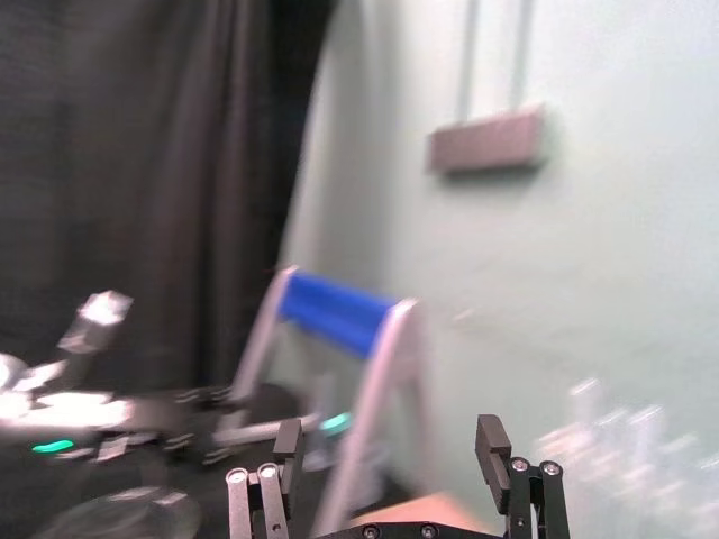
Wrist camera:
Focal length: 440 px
- Report the depth value at pixel column 576, row 264. Use centimeters.
= 69.6
- Looking at this photo, is pixel column 594, row 490 farther from the camera than pixel column 488, row 65? Write 1 for yes and 0 for no.
= 0
- Could you estimate how far pixel column 427, row 504 is from the camera in centimeters?
= 48.1
